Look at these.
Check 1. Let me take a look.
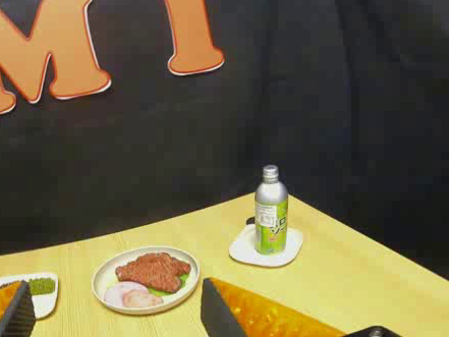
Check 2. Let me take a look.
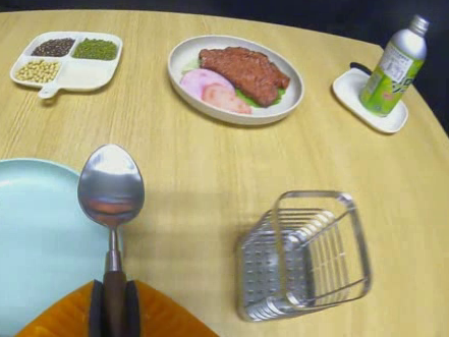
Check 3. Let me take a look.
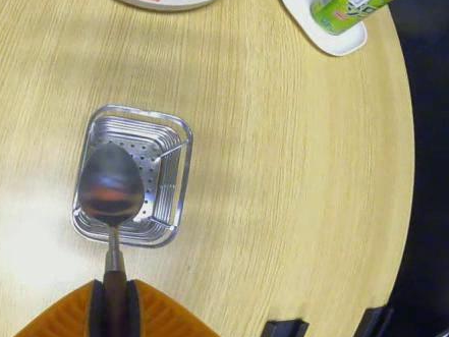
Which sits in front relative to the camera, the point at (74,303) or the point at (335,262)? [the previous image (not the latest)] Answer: The point at (74,303)
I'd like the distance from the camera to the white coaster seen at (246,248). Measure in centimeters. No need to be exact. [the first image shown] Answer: 66 cm
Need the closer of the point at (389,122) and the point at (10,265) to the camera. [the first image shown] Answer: The point at (10,265)
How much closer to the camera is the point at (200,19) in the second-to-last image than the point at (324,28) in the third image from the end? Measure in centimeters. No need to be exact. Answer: 31 cm
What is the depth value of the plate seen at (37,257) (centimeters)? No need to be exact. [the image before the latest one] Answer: 26 cm
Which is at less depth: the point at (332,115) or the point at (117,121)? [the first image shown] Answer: The point at (117,121)
